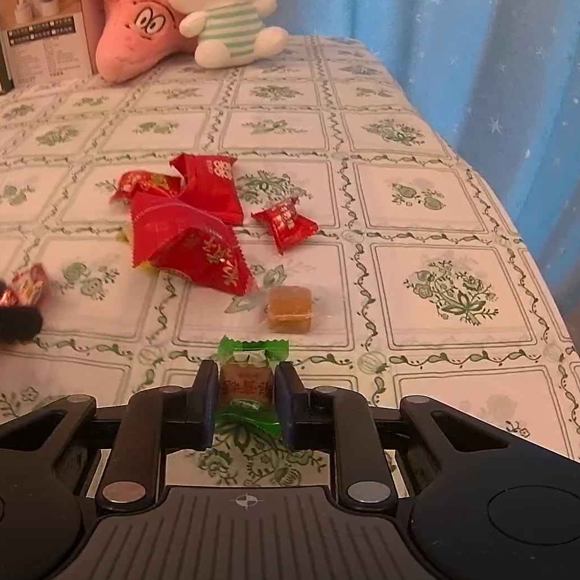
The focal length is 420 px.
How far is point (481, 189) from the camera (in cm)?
27.4
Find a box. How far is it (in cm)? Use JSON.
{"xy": [42, 24], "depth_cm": 43.8}
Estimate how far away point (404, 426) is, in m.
0.083
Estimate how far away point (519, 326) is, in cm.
18.6
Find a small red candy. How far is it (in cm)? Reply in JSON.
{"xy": [284, 222], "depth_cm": 22.8}
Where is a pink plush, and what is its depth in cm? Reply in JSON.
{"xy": [129, 28], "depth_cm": 43.9}
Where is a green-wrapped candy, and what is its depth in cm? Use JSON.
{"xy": [247, 382], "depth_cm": 13.3}
